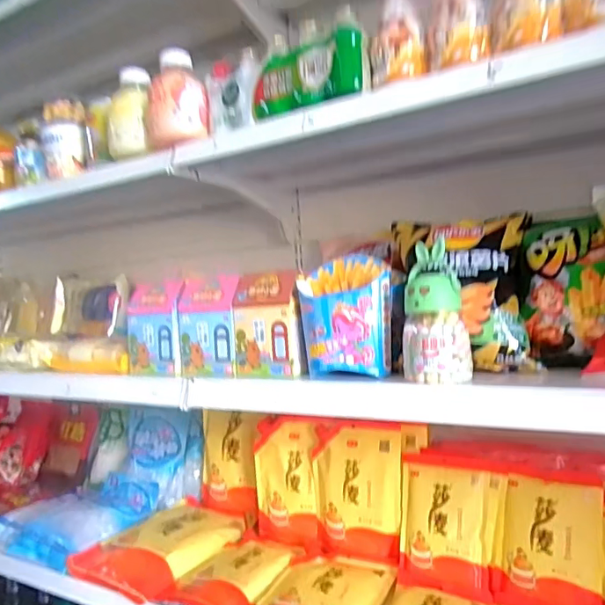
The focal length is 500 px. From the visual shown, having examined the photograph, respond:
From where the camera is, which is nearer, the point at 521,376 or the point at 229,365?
the point at 521,376

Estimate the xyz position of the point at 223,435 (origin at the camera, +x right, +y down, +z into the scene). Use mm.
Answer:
(-146, 247, 931)

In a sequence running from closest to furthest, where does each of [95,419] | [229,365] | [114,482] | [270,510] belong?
[229,365], [270,510], [114,482], [95,419]

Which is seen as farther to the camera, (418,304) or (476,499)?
(476,499)

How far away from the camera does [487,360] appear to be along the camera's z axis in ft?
1.773

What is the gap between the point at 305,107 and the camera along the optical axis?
21.42 inches

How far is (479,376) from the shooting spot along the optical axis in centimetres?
56.8

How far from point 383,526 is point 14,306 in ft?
3.466

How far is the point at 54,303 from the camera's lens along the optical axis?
3.698ft

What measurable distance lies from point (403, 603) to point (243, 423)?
1.351ft

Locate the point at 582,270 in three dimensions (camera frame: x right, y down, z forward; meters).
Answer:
(0.305, -0.035, 0.547)

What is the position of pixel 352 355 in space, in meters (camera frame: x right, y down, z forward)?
(0.054, 0.058, 0.549)

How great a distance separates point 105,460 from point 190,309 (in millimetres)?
611

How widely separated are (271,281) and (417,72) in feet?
0.943

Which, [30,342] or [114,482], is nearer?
[30,342]

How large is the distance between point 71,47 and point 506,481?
1395 mm

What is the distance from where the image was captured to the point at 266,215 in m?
0.843

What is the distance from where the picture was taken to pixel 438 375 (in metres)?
0.484

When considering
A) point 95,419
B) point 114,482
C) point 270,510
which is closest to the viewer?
point 270,510

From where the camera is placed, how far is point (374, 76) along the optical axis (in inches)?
20.74

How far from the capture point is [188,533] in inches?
31.28

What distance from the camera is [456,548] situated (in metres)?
0.645

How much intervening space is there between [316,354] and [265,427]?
297mm
